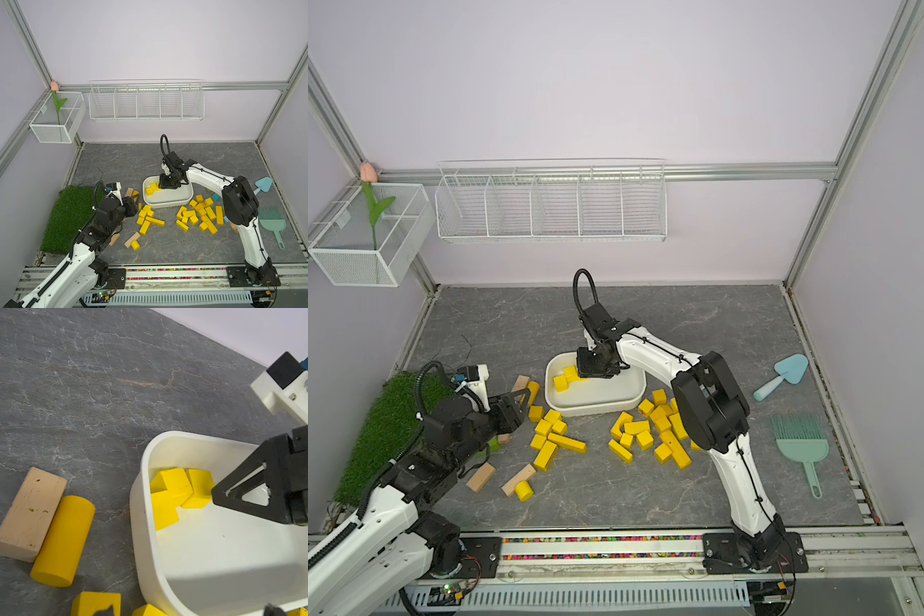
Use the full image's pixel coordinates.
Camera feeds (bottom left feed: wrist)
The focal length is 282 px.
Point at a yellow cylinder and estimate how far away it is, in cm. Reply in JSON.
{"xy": [62, 540], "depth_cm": 21.0}
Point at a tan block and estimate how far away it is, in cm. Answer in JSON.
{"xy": [31, 514], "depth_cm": 20.7}
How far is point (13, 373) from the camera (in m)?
0.29
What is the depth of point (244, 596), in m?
0.30
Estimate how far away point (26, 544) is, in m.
0.20
